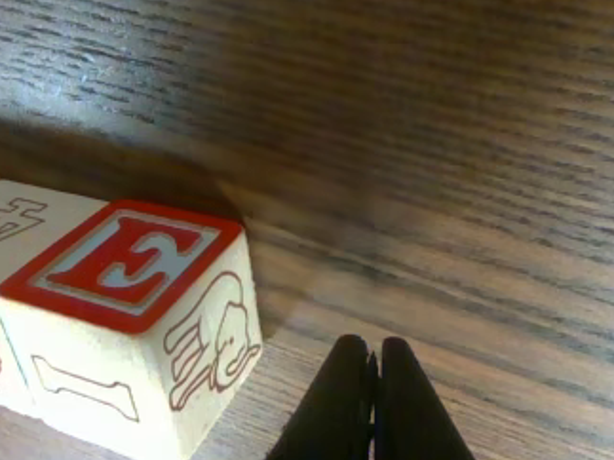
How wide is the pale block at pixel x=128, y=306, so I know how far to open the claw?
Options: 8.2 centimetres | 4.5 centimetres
4.5 centimetres
